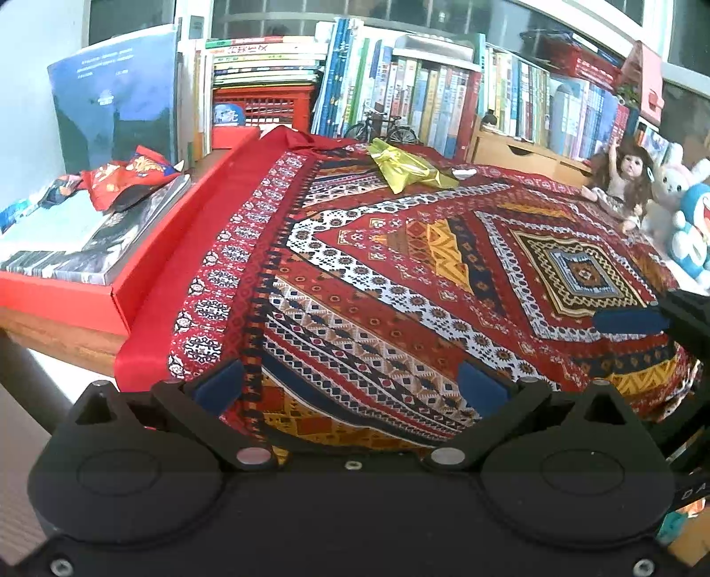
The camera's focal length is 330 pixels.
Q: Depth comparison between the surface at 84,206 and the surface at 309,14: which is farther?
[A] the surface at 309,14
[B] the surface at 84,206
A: A
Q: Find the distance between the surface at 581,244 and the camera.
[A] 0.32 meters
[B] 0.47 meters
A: B
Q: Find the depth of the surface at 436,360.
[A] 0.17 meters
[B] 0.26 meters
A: B
